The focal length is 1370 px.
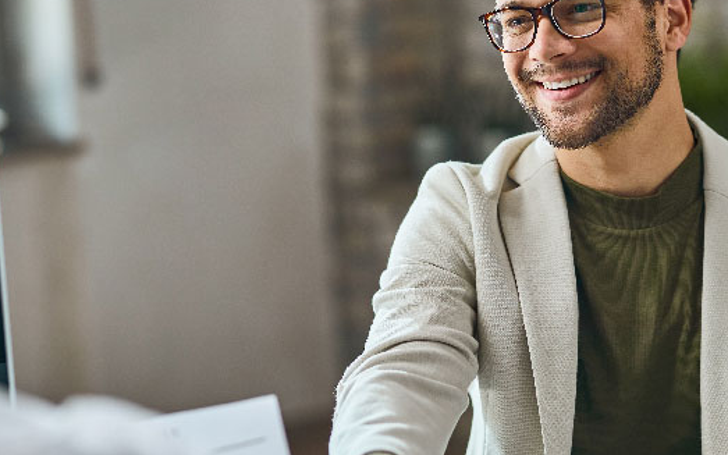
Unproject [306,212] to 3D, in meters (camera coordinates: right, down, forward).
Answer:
(-0.18, -0.05, 4.40)

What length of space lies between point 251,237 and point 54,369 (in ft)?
2.42

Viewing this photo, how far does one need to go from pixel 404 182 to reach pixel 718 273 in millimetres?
2823

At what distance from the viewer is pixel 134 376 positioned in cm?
413

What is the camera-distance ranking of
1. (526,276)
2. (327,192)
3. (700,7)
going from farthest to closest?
(327,192)
(700,7)
(526,276)

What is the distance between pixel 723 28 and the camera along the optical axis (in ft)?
12.2

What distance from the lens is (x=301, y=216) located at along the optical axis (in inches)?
173

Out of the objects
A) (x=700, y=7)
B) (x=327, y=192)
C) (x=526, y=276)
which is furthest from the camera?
(x=327, y=192)

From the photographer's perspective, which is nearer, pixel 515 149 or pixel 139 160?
pixel 515 149

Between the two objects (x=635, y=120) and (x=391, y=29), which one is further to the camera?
(x=391, y=29)

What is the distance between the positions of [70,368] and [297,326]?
777 mm

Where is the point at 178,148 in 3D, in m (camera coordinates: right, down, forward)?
(-0.56, -0.24, 4.15)

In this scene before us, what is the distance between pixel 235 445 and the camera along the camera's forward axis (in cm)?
129

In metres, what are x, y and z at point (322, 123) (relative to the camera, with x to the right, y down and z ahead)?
(-0.13, -0.34, 4.40)

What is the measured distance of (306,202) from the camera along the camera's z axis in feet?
14.5

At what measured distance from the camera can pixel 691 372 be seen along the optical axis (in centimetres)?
157

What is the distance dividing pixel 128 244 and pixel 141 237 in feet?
0.15

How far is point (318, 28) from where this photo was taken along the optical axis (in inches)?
171

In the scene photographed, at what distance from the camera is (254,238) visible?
4.31 m

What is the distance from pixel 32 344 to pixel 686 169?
8.85 ft

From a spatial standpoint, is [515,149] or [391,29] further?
[391,29]

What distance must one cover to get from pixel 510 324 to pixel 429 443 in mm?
223

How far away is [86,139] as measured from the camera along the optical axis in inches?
157
